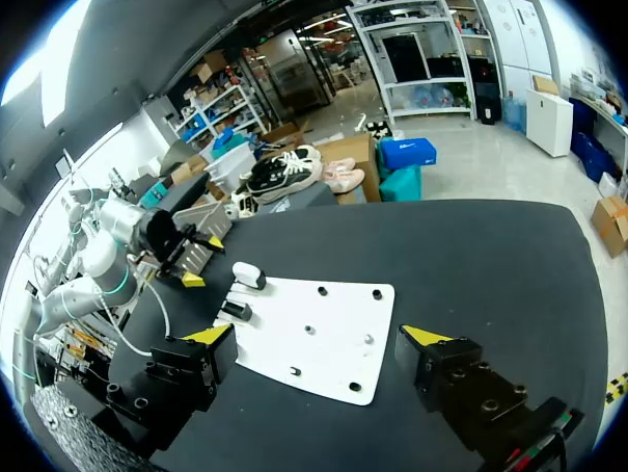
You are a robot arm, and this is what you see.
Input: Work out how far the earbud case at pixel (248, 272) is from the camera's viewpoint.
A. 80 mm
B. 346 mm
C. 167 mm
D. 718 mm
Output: B
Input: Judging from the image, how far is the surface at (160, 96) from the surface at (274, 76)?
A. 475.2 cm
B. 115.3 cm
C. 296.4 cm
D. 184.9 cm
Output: C
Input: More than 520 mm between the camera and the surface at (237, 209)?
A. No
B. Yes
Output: B
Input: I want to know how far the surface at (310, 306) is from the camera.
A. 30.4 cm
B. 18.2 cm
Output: A
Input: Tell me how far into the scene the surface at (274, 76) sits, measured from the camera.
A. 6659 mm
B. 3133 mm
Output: B
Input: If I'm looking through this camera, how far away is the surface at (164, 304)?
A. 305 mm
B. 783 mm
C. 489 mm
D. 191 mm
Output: C
